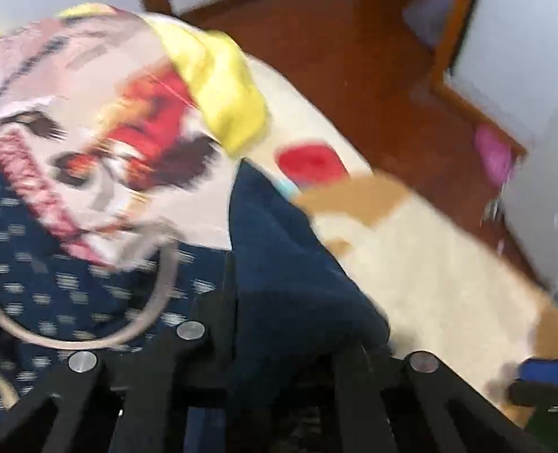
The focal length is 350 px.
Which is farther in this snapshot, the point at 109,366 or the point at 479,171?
the point at 479,171

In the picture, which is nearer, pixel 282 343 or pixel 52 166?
pixel 282 343

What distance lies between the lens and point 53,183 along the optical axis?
26.7 cm

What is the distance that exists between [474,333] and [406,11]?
169.5 centimetres

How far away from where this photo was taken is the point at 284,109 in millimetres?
430

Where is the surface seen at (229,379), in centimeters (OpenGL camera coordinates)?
(-1.0, -3.4, -7.2)

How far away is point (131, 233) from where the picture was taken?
0.822ft

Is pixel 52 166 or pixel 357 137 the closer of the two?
pixel 52 166

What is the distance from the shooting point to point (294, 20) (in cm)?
143.4

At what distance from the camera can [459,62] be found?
1.025 metres

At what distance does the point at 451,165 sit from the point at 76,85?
42.08 inches

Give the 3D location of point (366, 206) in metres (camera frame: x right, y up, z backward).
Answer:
(0.068, 0.014, -0.267)

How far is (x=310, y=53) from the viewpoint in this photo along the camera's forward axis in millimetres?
1311

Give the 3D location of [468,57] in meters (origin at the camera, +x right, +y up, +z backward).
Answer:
(0.674, 0.555, -0.978)

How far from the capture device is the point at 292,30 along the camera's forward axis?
1.392 meters

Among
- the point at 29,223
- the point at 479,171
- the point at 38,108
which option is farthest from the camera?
the point at 479,171

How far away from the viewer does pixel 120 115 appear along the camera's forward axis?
12.97 inches

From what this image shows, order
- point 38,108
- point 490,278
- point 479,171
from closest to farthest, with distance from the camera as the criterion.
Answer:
point 490,278 < point 38,108 < point 479,171

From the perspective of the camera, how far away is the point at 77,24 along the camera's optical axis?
0.425m

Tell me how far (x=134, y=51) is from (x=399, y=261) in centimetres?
39.2

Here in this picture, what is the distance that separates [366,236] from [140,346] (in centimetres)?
17.7

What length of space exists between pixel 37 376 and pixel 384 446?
10.56 inches
